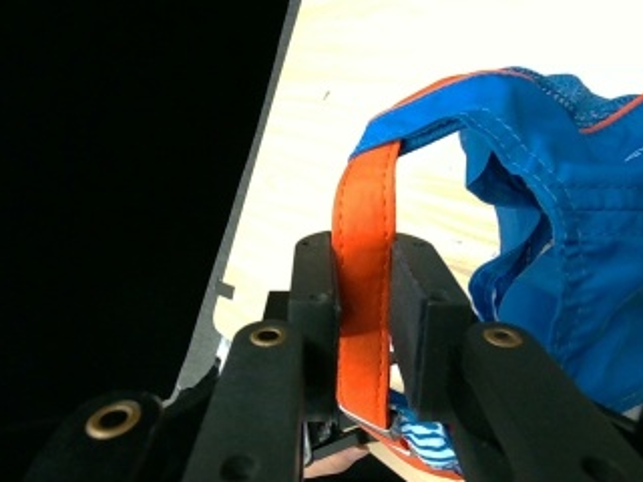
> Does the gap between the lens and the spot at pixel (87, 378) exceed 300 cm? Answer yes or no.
No.
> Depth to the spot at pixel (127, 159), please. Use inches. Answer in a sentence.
The distance between the lens and the spot at pixel (127, 159) is 44.8 in.
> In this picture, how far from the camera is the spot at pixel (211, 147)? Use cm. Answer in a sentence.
Seen from the camera, the spot at pixel (211, 147) lies at a depth of 128.3 cm.
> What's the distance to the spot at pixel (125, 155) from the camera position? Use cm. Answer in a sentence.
From the lens, the spot at pixel (125, 155) is about 113.1 cm away.
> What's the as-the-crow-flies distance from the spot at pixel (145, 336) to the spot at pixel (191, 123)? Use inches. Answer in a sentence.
The straight-line distance between the spot at pixel (145, 336) and the spot at pixel (191, 123) is 27.4 in.
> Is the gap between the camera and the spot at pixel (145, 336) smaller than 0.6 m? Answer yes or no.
No.
